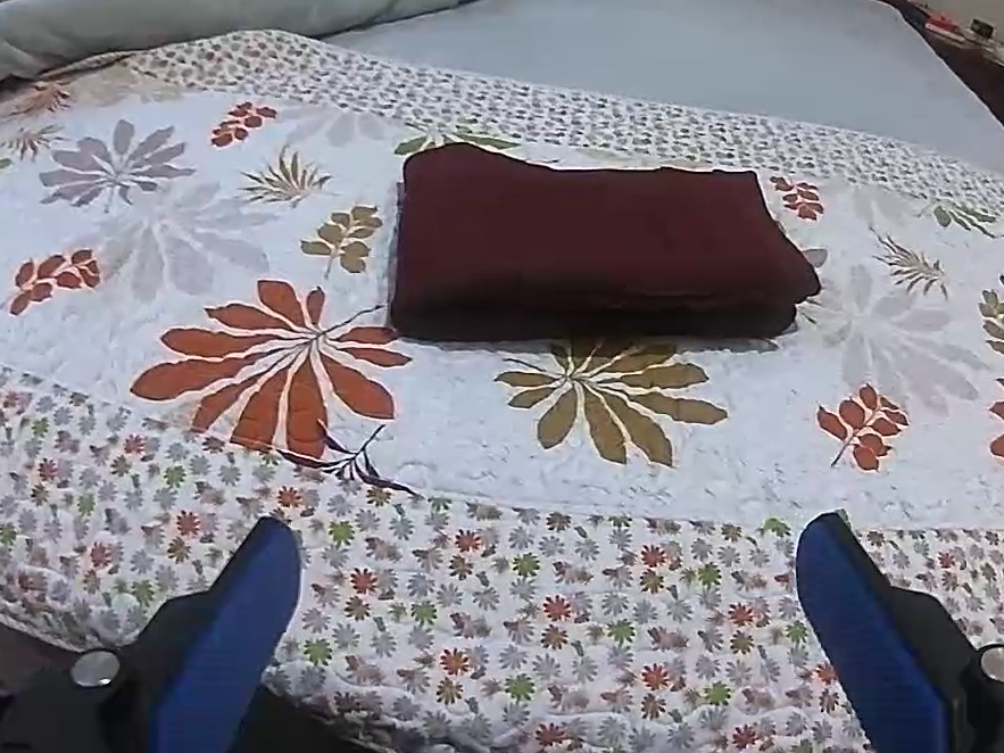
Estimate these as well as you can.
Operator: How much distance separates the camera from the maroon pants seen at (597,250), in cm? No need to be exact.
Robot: Around 51 cm
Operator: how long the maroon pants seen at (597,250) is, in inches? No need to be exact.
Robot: Around 13 in
